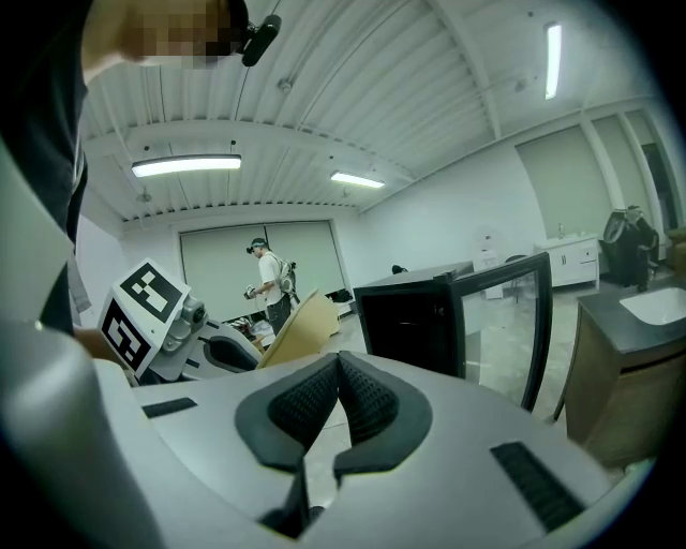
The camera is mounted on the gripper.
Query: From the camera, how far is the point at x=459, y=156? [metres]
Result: 2.351 m
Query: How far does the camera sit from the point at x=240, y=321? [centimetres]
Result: 267.5 cm
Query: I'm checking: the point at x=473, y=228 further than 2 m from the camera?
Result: Yes
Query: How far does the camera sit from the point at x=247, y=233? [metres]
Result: 3.249 m
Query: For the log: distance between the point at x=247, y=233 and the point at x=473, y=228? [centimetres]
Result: 467.0 cm
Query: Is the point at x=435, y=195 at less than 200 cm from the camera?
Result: No
